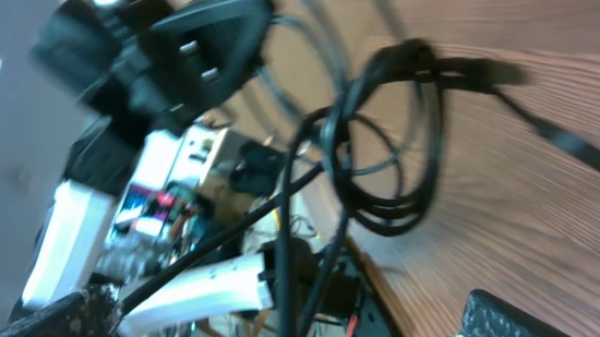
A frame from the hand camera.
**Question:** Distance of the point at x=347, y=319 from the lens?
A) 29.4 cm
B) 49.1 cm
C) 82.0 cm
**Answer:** B)

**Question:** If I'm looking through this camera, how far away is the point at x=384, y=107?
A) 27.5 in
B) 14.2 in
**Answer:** A)

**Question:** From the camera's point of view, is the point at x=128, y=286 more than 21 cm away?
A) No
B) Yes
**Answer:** B)

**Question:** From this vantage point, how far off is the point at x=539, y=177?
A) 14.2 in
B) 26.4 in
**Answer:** A)

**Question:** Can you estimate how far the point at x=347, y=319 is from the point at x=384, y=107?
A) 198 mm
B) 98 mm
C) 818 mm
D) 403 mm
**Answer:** D)

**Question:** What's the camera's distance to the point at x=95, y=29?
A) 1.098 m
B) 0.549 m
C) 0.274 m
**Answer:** C)

